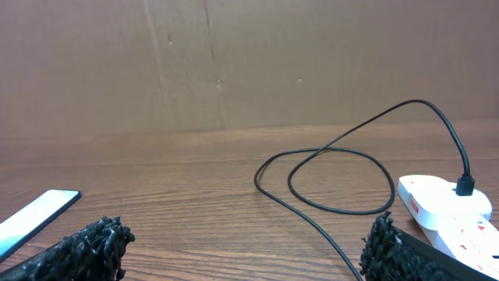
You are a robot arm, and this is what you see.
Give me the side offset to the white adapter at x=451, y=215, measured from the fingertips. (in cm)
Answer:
For the white adapter at x=451, y=215: 21.6 cm right.
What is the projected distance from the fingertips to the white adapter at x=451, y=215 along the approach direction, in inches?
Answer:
5.5 in ahead.
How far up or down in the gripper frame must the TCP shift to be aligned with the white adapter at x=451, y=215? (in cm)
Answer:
It's 11.3 cm down in the gripper's frame.
